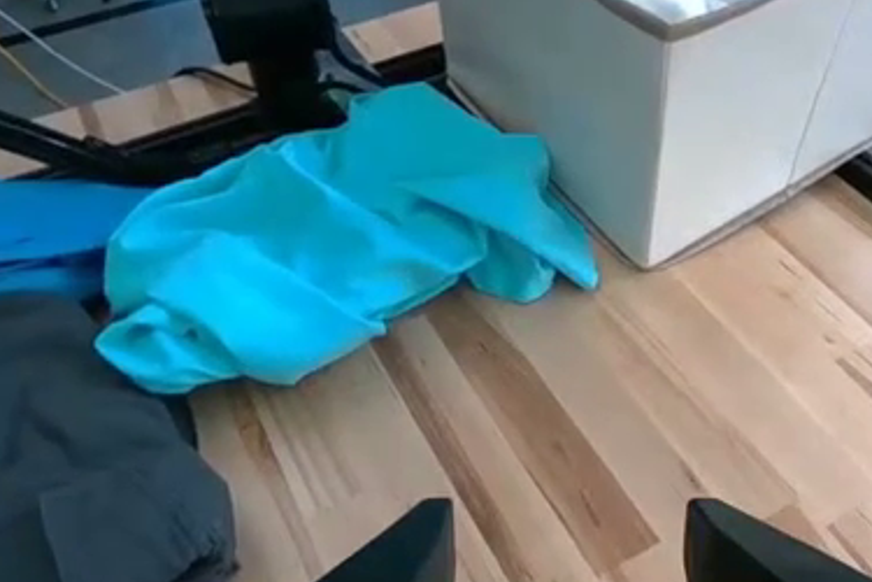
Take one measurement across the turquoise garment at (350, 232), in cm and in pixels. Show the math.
Physical size ≈ 31.6 cm
Opposite edges: (112, 308), (546, 170)
Size in the image = √((546 - 112)² + (308 - 170)²) = 455 px
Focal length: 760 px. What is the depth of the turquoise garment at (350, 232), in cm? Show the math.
Distance from the camera = focal length · physical size / size in the image = 760 · 31.6 / 455 = 52.8 cm
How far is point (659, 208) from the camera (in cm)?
50.5
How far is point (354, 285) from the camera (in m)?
0.51
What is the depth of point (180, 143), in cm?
65.8
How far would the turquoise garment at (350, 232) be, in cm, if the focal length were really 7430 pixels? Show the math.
Distance from the camera = focal length · physical size / size in the image = 7430 · 31.6 / 455 = 516.0 cm
